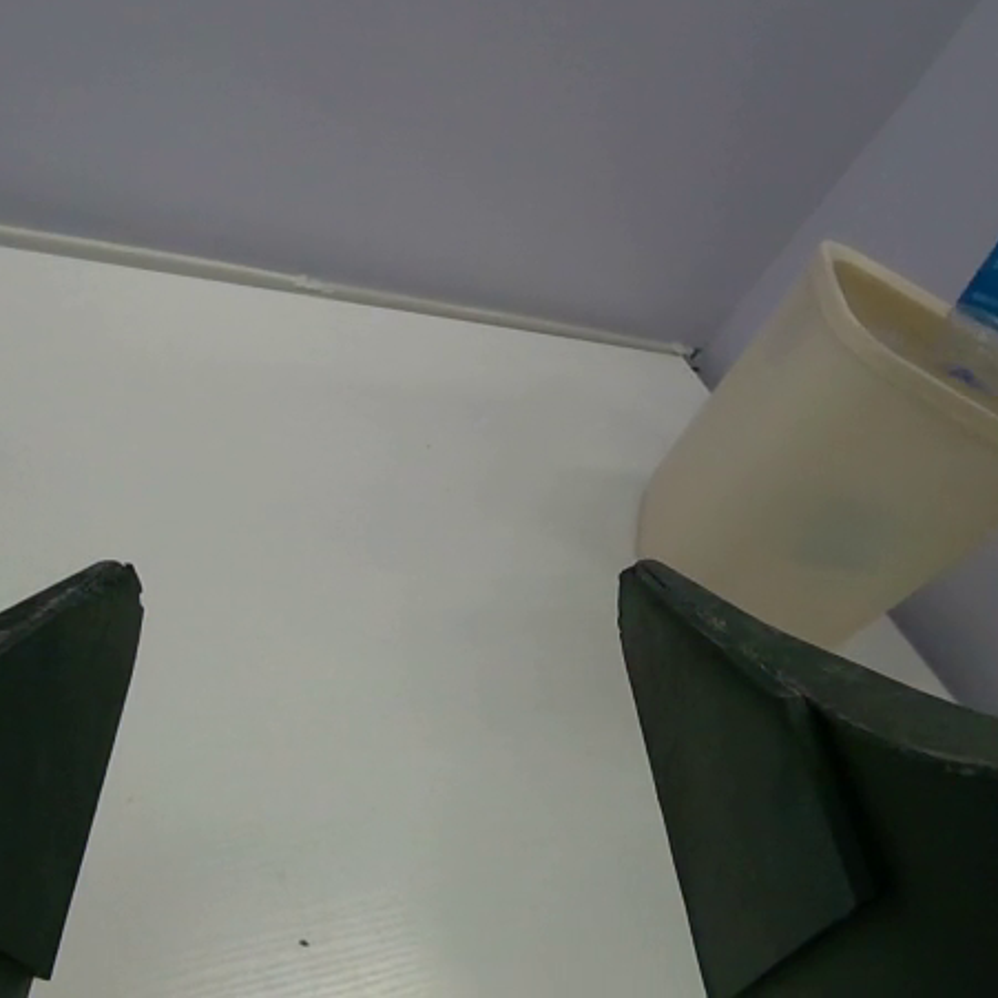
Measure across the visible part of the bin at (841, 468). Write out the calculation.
Physical size ≈ 20.5 cm
Edge pixels: (725, 380), (962, 554)
Size in the image = √((962 - 725)² + (554 - 380)²) = 294 px
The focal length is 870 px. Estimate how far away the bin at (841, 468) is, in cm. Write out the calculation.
Depth = focal length × physical size / size in the image = 870 × 20.5 / 294 = 60.7 cm
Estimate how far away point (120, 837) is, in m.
0.402
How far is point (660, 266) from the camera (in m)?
0.991
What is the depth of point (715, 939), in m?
0.107
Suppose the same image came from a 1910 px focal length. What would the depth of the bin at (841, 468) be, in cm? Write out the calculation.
Depth = focal length × physical size / size in the image = 1910 × 20.5 / 294 = 133.2 cm
